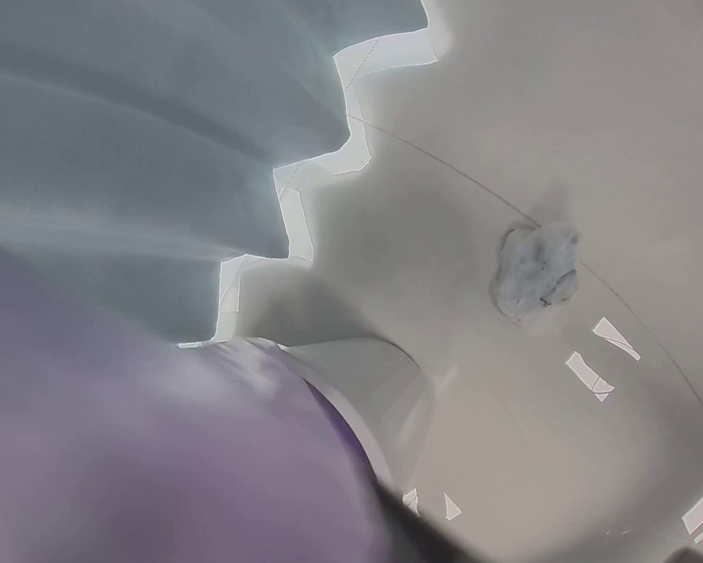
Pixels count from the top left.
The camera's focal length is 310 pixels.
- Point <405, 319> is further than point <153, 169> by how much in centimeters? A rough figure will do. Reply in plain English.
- Around 16 cm, I think.
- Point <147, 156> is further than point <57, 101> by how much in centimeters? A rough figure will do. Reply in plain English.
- Around 9 cm, I think.
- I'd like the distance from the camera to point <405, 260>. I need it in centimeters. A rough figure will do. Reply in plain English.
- It's roughly 41 cm from the lens.
